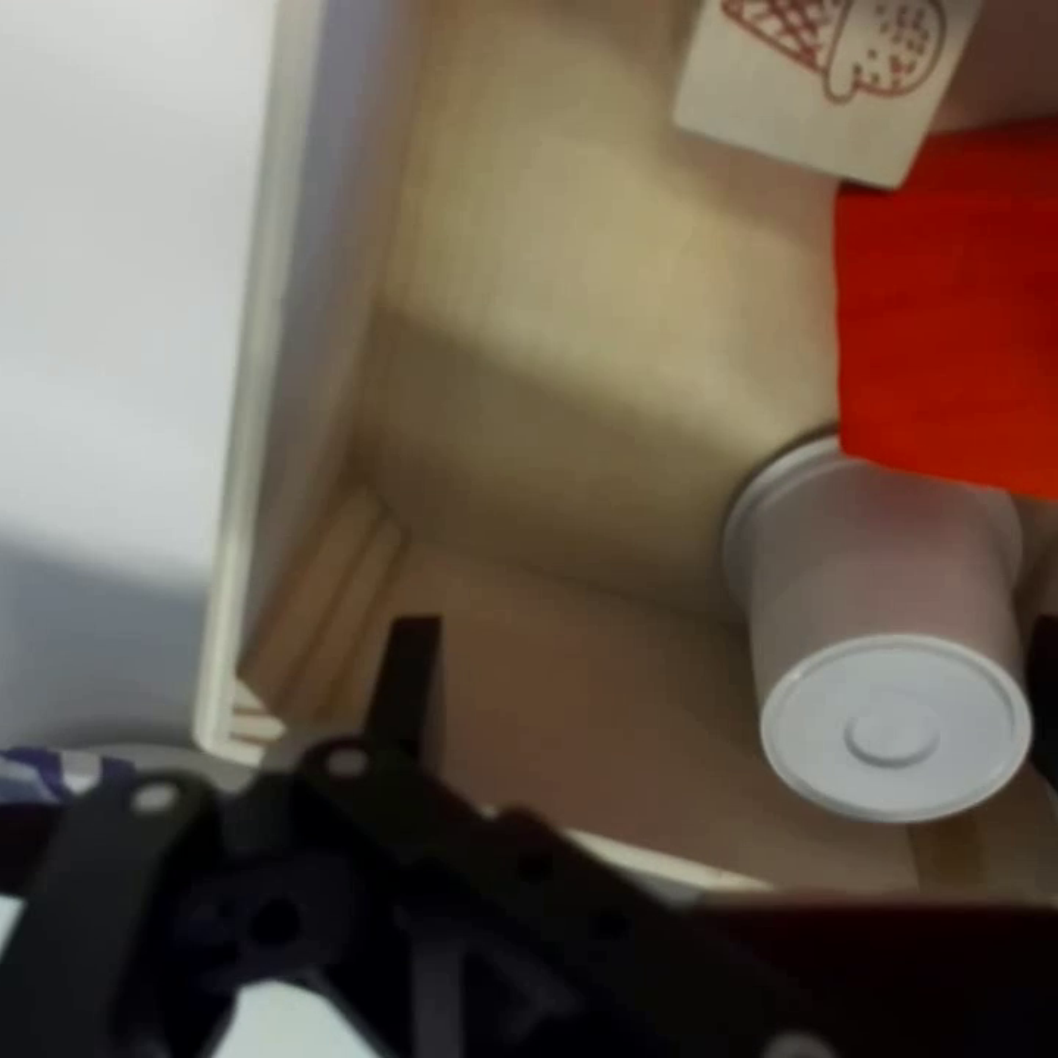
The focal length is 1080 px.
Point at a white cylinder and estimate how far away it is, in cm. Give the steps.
Position in the image: (873, 553)
Endpoints: (751, 637), (1015, 622)
Size in pixels = sqrt((1015 - 751)^2 + (637 - 622)^2) = 264 px
Actual size ≈ 3.8 cm
Depth = focal length * actual size / size in pixels = 1080 * 3.8 / 264 = 15.5 cm
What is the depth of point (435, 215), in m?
0.175
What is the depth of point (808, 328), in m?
0.177
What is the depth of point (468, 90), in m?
0.164
